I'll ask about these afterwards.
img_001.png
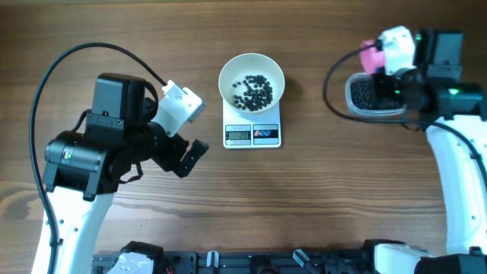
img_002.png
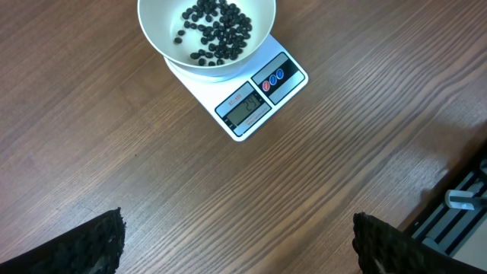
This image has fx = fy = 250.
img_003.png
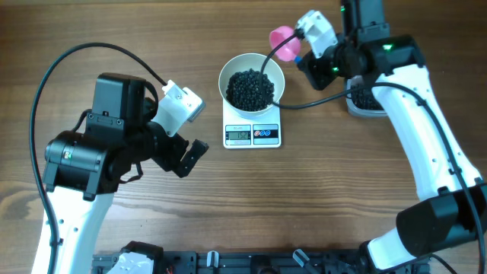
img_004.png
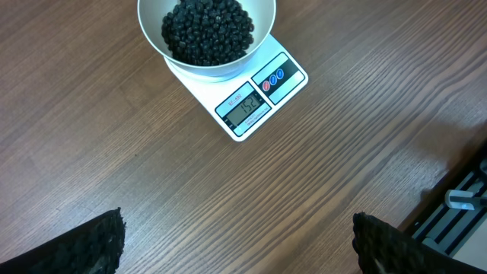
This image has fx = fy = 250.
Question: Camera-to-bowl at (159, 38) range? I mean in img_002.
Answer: Approximately 32.3 cm

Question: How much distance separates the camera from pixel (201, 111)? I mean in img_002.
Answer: Approximately 38.2 cm

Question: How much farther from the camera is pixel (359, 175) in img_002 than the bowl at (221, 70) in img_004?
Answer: 7.5 cm

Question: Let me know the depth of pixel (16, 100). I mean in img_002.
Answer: Approximately 37.4 cm

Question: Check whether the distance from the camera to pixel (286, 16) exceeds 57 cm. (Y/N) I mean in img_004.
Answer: N

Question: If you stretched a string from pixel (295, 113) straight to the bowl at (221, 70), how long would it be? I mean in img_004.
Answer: Approximately 14.4 cm

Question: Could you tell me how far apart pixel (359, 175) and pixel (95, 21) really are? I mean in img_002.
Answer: Approximately 48.7 cm

